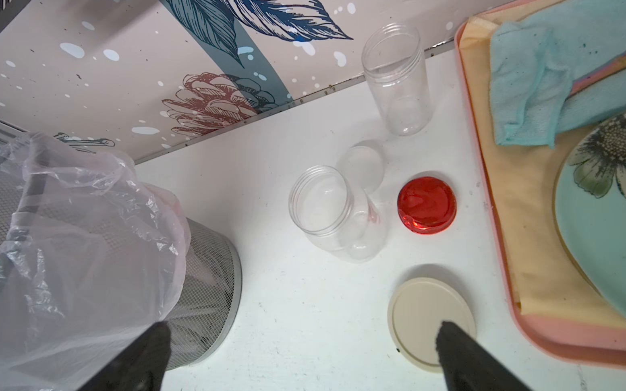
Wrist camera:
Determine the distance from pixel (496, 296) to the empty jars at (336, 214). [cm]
It's about 17.7 cm.

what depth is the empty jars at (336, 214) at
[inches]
It's 9.6 in away.

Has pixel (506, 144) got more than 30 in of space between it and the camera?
no

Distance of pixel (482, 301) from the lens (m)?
I'd estimate 0.280 m.

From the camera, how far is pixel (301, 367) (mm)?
The camera is 334 mm from pixel (301, 367).

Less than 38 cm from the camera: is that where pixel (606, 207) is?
yes

